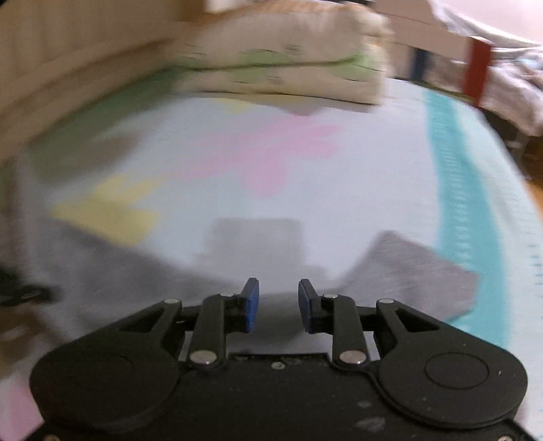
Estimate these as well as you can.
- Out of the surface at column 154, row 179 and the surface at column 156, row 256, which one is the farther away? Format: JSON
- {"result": "surface at column 154, row 179"}
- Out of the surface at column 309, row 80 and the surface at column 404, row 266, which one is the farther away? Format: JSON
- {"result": "surface at column 309, row 80"}
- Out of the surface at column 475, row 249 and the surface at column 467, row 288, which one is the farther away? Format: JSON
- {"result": "surface at column 475, row 249"}
